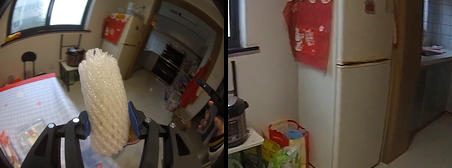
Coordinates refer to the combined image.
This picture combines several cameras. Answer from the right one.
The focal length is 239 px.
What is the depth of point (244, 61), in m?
1.570
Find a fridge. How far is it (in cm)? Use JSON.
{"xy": [356, 81], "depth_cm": 138.2}
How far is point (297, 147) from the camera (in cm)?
162.1
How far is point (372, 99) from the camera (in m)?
1.526
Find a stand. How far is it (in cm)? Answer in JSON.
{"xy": [254, 143], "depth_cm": 135.3}
